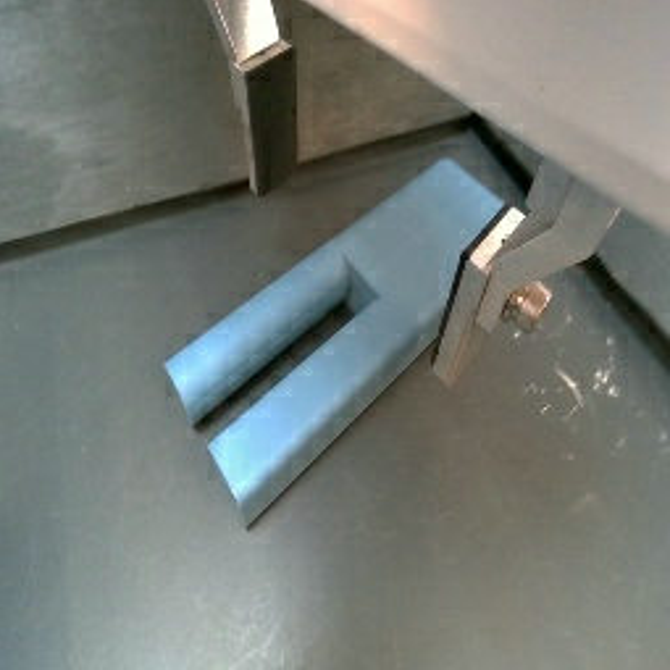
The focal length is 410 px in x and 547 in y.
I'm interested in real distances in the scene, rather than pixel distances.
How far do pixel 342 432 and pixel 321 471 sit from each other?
0.046 ft

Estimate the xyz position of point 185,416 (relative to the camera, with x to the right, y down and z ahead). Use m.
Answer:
(-0.056, 0.023, 0.153)

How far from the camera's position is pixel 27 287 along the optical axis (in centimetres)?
17.8

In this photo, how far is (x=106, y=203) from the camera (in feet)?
0.619

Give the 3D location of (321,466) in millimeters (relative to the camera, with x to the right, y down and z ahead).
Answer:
(-5, 35, 146)

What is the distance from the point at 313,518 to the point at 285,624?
0.026m

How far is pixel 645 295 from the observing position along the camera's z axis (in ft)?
0.574

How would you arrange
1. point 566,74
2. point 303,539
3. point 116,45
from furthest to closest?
point 116,45, point 303,539, point 566,74

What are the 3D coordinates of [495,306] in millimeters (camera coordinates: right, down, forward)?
(43, -6, 111)

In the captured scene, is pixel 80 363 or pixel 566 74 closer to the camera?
pixel 566 74

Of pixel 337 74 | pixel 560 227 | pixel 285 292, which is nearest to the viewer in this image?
pixel 560 227

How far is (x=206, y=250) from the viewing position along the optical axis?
193 millimetres

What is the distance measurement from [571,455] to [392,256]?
0.088 meters

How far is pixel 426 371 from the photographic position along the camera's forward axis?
167 mm

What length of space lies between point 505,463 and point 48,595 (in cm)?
15.4

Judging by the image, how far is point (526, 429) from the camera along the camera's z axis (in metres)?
0.157

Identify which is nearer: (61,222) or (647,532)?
(647,532)

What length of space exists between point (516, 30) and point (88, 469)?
6.10 inches

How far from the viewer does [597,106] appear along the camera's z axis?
0.190 ft

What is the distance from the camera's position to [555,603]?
0.423 feet

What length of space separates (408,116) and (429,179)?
52 millimetres

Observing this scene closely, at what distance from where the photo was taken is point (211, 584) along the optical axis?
0.414 ft
